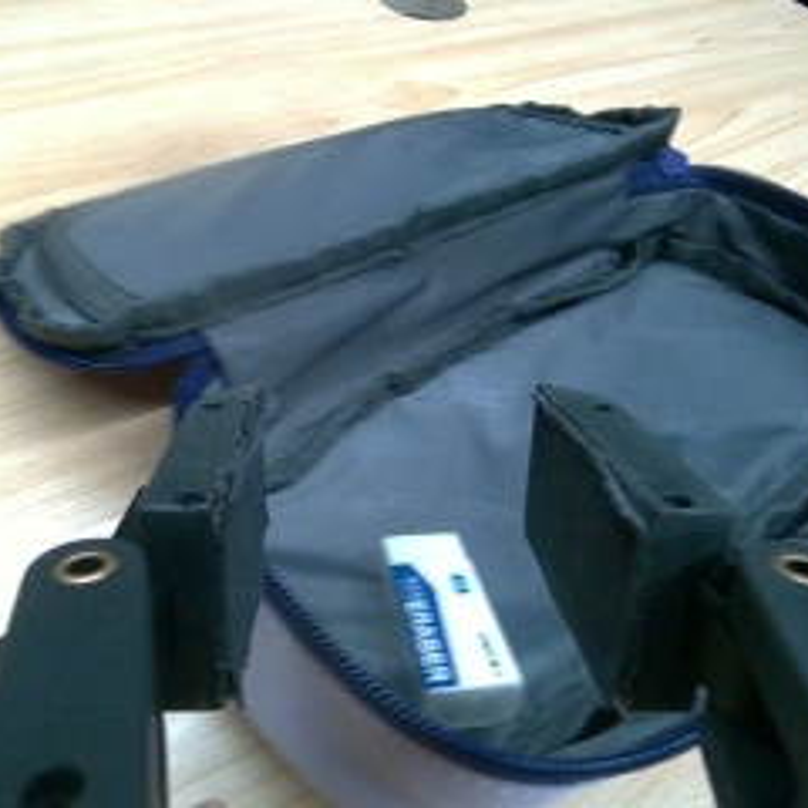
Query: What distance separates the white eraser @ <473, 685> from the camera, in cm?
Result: about 13.1 cm
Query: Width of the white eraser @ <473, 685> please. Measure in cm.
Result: about 1.7 cm
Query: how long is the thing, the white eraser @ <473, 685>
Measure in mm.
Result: about 36 mm
